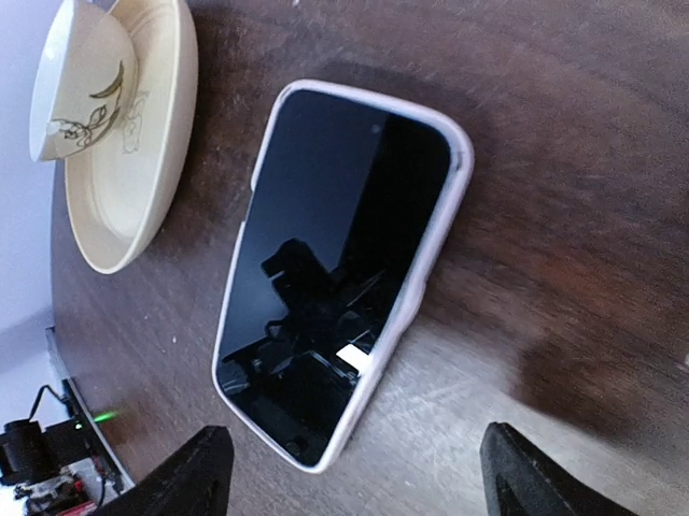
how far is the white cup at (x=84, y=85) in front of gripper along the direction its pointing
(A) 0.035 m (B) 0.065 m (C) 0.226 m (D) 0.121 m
(D)
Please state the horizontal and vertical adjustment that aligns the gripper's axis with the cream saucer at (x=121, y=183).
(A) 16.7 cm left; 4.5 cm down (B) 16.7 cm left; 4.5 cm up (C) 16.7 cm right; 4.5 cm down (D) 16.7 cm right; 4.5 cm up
(B)
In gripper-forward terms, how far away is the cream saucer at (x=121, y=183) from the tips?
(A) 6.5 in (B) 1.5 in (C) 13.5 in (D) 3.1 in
(A)
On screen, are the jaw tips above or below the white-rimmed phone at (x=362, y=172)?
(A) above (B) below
(B)
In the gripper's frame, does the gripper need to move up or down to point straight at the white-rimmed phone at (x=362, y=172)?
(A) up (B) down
(A)
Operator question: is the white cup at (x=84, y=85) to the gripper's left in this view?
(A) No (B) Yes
(B)
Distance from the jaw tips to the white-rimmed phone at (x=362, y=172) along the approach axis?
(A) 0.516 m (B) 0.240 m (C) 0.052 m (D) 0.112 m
(C)
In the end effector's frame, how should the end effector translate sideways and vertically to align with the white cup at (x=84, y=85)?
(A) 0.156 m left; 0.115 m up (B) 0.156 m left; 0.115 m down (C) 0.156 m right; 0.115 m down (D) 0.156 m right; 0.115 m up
(A)
